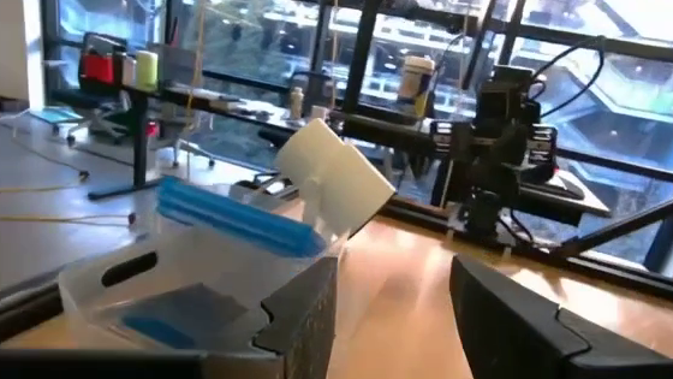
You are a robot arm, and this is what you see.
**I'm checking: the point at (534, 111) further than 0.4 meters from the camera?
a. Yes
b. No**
a

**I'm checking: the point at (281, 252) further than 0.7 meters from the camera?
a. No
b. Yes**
a

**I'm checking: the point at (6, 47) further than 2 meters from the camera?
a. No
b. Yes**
b

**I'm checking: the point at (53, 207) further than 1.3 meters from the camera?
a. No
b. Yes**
b

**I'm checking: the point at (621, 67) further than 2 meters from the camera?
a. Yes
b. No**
a

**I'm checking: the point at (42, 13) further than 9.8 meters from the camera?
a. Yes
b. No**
b

